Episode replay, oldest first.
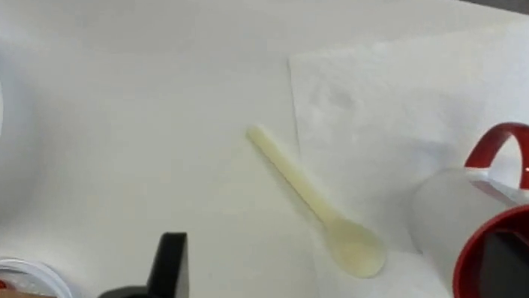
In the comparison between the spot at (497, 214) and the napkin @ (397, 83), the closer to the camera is the spot at (497, 214).
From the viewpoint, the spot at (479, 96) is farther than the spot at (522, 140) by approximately 64 mm.
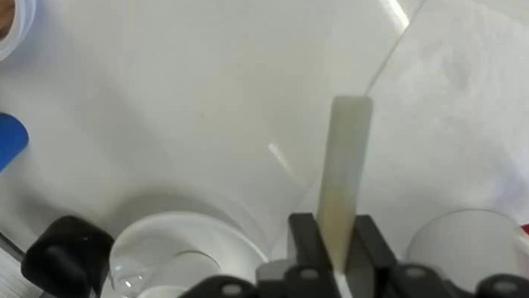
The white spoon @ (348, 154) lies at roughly 150 mm from the camera.
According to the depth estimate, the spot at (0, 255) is 411 mm from the camera.
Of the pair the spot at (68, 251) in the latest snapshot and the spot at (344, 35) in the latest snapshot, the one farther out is the spot at (68, 251) in the latest snapshot.
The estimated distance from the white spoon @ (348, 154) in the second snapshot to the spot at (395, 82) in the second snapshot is 168 mm.
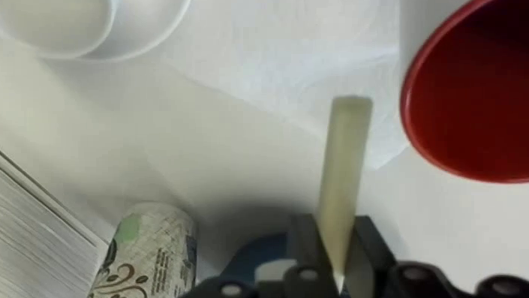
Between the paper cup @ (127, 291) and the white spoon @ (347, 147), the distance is 239 mm.
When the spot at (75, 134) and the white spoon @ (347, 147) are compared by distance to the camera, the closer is the white spoon @ (347, 147).
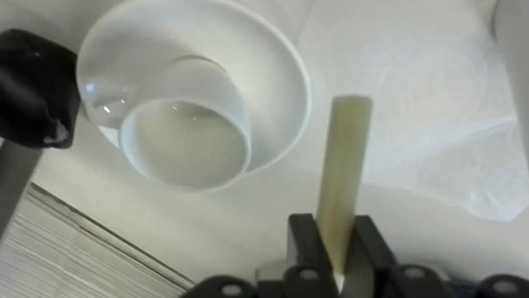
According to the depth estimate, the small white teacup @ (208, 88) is 257 mm from the camera.
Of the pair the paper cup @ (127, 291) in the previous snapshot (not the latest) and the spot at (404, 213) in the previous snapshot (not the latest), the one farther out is the spot at (404, 213) in the previous snapshot (not the latest).
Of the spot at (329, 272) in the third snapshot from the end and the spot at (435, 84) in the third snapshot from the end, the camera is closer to the spot at (329, 272) in the third snapshot from the end.
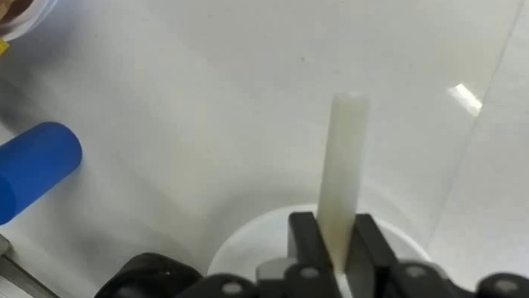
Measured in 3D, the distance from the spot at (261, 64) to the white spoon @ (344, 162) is 107 mm.
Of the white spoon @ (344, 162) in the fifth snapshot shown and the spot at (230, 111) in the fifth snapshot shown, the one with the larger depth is the spot at (230, 111) in the fifth snapshot shown.
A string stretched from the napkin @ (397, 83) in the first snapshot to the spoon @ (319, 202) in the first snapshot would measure 104 mm.
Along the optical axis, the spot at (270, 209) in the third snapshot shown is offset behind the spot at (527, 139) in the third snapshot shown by 203 mm.
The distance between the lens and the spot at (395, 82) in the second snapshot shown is 306 mm.
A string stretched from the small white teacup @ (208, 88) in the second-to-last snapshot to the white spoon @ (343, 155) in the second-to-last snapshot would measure 111 mm.
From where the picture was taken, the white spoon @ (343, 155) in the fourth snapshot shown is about 162 mm away.
